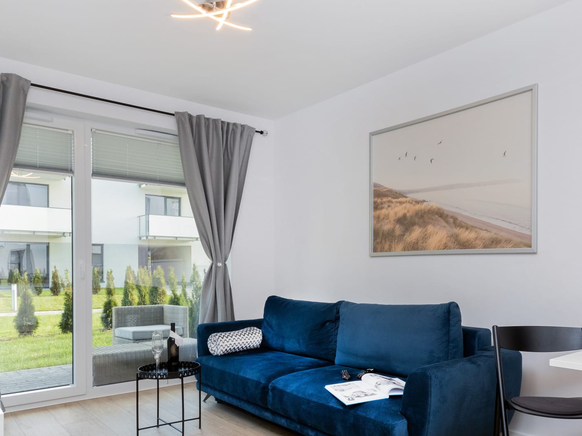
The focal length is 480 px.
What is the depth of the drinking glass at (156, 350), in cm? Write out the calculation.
Endpoints: (157, 329), (157, 368)
True size ≈ 26.4 cm
Size in the image = 368 − 329 = 39 px
Depth = focal length × true size ÷ size in the image = 480 × 26.4 ÷ 39 = 324.9 cm
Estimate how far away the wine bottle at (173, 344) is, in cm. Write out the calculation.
Endpoints: (173, 322), (173, 371)
True size ≈ 34.4 cm
Size in the image = 371 − 322 = 49 px
Depth = focal length × true size ÷ size in the image = 480 × 34.4 ÷ 49 = 337.0 cm
